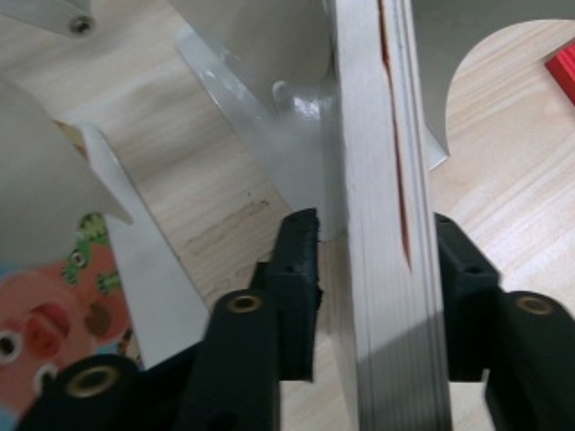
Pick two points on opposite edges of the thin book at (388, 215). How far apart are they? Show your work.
True span ≈ 1.7 cm
Opposite edges: (348, 218), (432, 213)
Apparent span = √((432 - 348)² + (218 - 213)²) = 84 px
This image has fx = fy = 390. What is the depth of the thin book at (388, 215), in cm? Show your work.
Distance = focal length × true span / apparent span = 390 × 1.7 / 84 = 7.9 cm
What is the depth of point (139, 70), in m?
0.199
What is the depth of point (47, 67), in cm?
19.5
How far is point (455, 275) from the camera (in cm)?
7.8
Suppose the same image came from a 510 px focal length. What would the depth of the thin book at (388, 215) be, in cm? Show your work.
Distance = focal length × true span / apparent span = 510 × 1.7 / 84 = 10.3 cm
